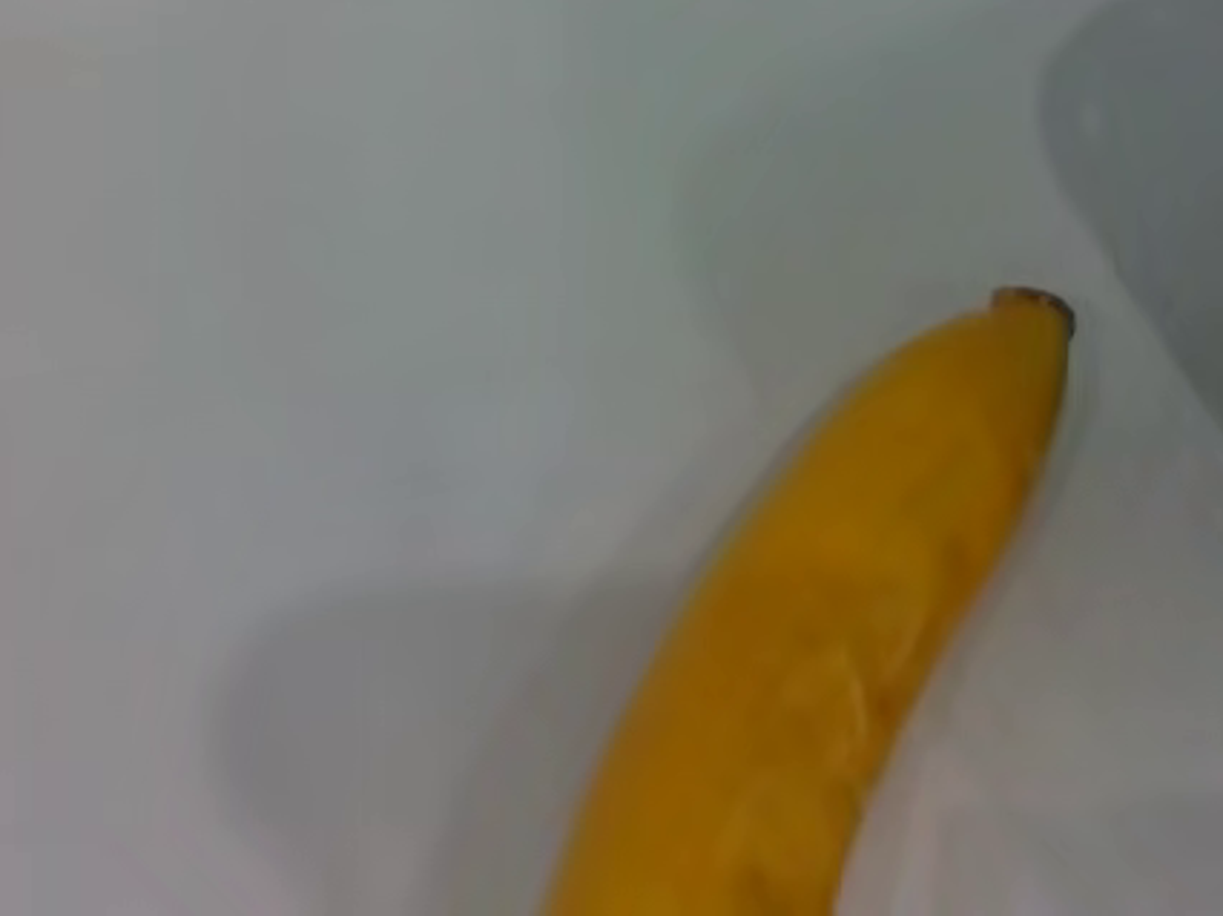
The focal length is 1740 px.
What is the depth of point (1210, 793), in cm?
27.2
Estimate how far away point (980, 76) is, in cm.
34.4
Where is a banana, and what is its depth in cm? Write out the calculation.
Position in the image: (747, 756)
Opposite edges: (712, 563), (929, 668)
Size in the image = sqrt((929 - 712)^2 + (668 - 563)^2) = 241 px
Physical size: about 3.5 cm
Distance from the camera = focal length * physical size / size in the image = 1740 * 3.5 / 241 = 25.3 cm
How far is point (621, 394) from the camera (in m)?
0.309
